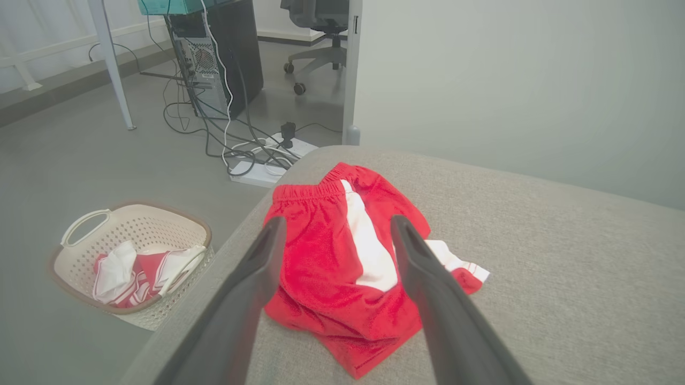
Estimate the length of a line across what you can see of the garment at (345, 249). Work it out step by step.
Physical size ≈ 18.0 cm
Opposite edges: (335, 357), (353, 165)
Size in the image = √((353 − 335)² + (357 − 165)²) = 193 px
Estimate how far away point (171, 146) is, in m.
1.122
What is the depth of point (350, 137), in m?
0.782
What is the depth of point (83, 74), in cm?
112.7
